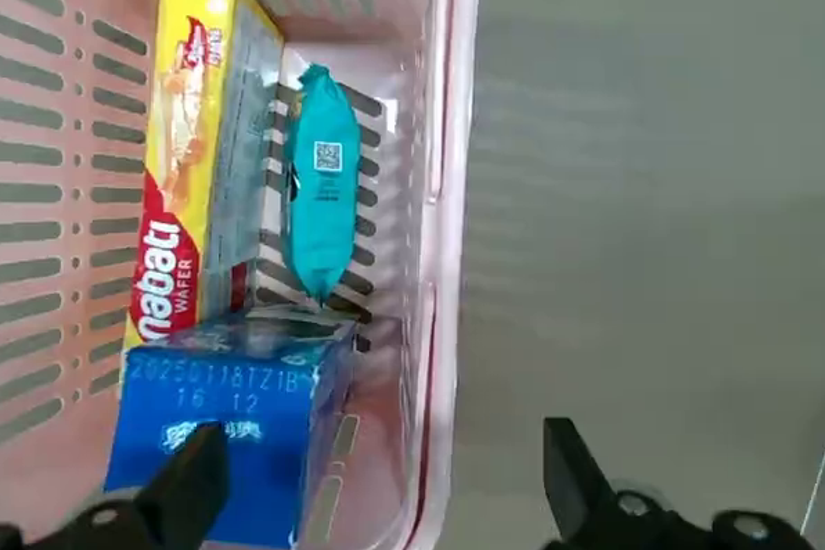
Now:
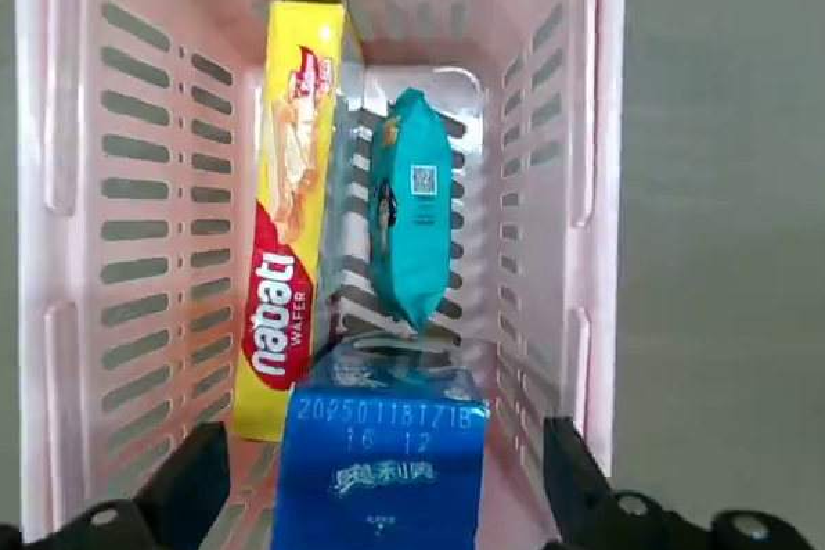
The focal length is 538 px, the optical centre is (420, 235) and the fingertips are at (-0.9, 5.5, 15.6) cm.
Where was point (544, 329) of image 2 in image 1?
[413, 303]
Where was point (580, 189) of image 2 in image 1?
[432, 164]
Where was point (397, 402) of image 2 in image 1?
[229, 364]
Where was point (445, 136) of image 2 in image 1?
[351, 113]
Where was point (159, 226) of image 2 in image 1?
[49, 191]
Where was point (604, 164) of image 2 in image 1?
[452, 138]
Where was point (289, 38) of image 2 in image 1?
[178, 8]
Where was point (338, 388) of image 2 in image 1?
[174, 349]
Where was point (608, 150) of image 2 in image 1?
[456, 125]
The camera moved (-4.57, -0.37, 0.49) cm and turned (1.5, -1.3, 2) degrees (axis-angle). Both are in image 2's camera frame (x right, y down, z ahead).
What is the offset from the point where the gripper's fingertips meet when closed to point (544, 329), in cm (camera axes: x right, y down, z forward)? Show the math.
Same point in image 1: (413, 303)
Lens distortion: small
With the camera's turn undone = (413, 303) rotated by (-1.5, 1.3, -2) degrees = (428, 317)
Parallax in x = 428 - 544 = -116 px
Pixels from centre = 428 - 420 = 8 px
Depth = (focal length * move right - pixels from centre * move ahead) / parallax = (538 * (-4.57) - 8 * 0.49) / (-116) = (-2458.66 - 3.92) / (-116) = -2462.58 / (-116) = 21.2 cm
Right of the camera = (x - centre x) * depth / focal length = (544 - 420) * 21.2 / 538 = 4.9 cm
Down from the camera = (y - centre y) * depth / focal length = (329 - 235) * 21.2 / 538 = 3.7 cm
From the fingertips = (right, down, depth) - fingertips = (4.9, 3.7, 21.2) - (-0.9, 5.5, 15.6) = (5.8, -1.8, 5.6) cm
Would closing now pinch that exact spot? no
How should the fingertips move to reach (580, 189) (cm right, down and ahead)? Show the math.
Same point in image 1: (432, 164)
Lens distortion: small
With the camera's turn undone = (432, 164) rotated by (-1.5, 1.3, -2) degrees = (442, 178)
Parallax in x = 442 - 580 = -138 px
Pixels from centre = 442 - 420 = 22 px
Depth = (focal length * move right - pixels from centre * move ahead) / parallax = (538 * (-4.57) - 22 * 0.49) / (-138) = (-2458.66 - 10.78) / (-138) = -2469.44 / (-138) = 17.9 cm
Right of the camera = (x - centre x) * depth / focal length = (580 - 420) * 17.9 / 538 = 5.3 cm
Down from the camera = (y - centre y) * depth / focal length = (189 - 235) * 17.9 / 538 = -1.5 cm
From the fingertips = (right, down, depth) - fingertips = (5.3, -1.5, 17.9) - (-0.9, 5.5, 15.6) = (6.2, -7.0, 2.3) cm
Would closing now pinch that exact spot? no
